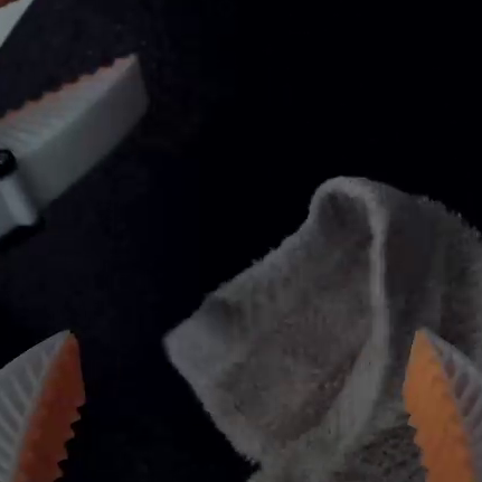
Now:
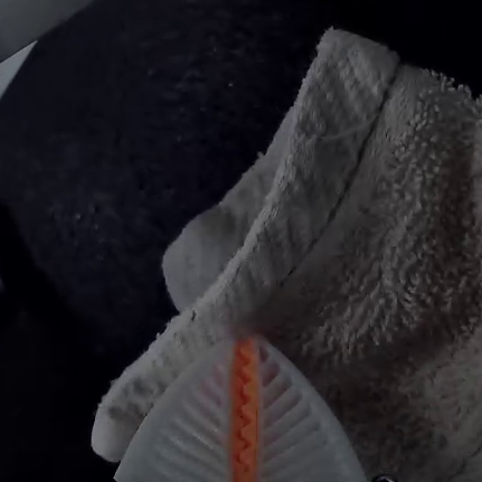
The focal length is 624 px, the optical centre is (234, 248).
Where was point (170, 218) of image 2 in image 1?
[139, 265]
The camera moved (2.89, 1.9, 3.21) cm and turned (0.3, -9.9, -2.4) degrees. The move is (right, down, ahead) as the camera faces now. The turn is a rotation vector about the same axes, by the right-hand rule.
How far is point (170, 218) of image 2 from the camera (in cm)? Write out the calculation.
Same point in image 1: (139, 265)
Lens distortion: small
Without the rotation = (139, 265) rotated by (-0.3, 9.9, 2.4) degrees = (247, 266)
Disparity in x = 247 - 170 = 77 px
Pixels from centre = 247 - 234 = 13 px
Depth = (focal length * move right - pixels from centre * move ahead) / disparity = (624 * 2.89 - 13 * 3.21) / 77 = (1803.36 - 41.73) / 77 = 1761.63 / 77 = 22.9 cm
